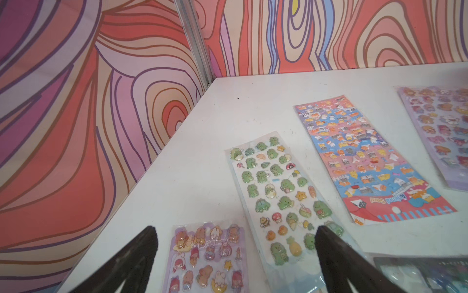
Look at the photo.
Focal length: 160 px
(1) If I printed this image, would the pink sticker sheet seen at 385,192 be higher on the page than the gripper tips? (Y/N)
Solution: Y
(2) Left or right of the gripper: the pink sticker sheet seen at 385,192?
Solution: Right
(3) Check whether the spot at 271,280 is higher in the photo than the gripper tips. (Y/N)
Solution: N
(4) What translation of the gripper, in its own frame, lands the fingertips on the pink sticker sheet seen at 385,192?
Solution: Right by 17.8 cm, down by 4.6 cm and forward by 8.4 cm
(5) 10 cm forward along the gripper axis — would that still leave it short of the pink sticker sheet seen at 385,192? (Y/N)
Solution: N
